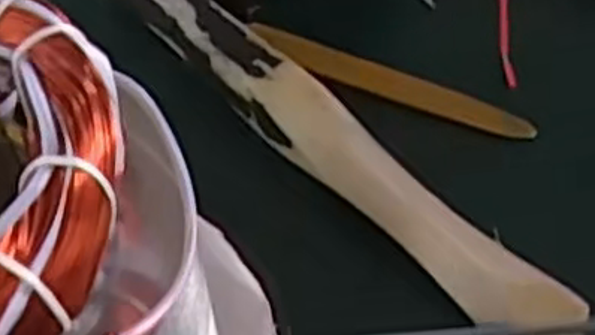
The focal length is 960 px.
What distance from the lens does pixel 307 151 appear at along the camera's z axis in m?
0.437

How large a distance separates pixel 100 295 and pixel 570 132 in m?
0.349

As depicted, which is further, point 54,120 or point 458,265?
point 458,265

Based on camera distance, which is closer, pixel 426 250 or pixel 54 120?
pixel 54 120

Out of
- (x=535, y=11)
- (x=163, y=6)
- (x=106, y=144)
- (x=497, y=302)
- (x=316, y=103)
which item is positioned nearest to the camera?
(x=106, y=144)

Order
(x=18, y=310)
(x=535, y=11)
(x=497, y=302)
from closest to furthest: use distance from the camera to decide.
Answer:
(x=18, y=310) → (x=497, y=302) → (x=535, y=11)

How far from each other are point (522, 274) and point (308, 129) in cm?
12.0

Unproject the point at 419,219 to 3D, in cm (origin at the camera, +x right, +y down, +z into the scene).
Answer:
(5.2, 2.2, 40.4)

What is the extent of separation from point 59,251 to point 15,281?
0.012m

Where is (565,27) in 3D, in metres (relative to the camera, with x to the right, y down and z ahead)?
(0.153, -0.080, 0.539)

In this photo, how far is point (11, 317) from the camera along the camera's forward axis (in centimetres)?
20.1

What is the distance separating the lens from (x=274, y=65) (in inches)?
18.23

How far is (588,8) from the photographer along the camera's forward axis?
53.2 centimetres

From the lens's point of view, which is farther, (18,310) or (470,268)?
(470,268)

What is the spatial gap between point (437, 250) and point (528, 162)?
17.9cm

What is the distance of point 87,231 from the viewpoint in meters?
0.215

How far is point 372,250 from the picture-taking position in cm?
41.7

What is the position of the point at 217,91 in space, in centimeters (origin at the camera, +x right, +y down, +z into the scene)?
(-4.0, -3.8, 47.8)

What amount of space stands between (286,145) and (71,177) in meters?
0.241

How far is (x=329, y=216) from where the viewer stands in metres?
0.431

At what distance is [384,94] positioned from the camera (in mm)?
475

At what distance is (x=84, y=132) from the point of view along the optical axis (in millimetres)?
220

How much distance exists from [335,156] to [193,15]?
11.5cm
